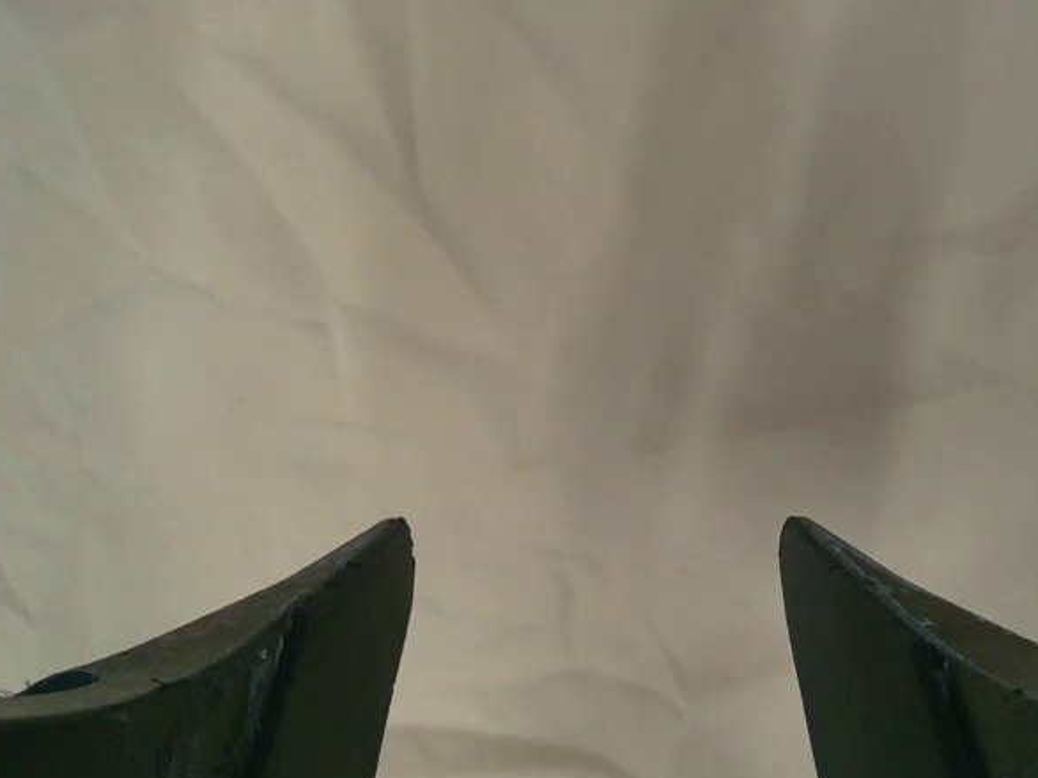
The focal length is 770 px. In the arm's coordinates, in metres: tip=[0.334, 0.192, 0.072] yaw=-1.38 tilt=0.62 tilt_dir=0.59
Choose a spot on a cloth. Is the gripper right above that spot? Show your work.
Cloth: at (587, 279)
Going straight down, the gripper lands at: (654, 448)
Error right in the picture ≈ -0.017 m
Error up in the picture ≈ 0.042 m
Picture right, in the arm's axes = (cos(yaw), sin(yaw)) = (cos(-1.38), sin(-1.38)) = (0.190, -0.982)
Picture up, in the arm's axes = (-sin(yaw), cos(yaw)) = (0.982, 0.190)
Move = error right × picture right + error up × picture up = -0.017 × (0.190, -0.982) + 0.042 × (0.982, 0.190) = (0.038, 0.025) m
New position = tip + move = (0.334, 0.192) + (0.038, 0.025) = (0.372, 0.217) m
Length of the move = √(0.038² + 0.025²) = 0.045 m
Lined up (within 0.02 m)? 0.045 ≥ 0.02, so no
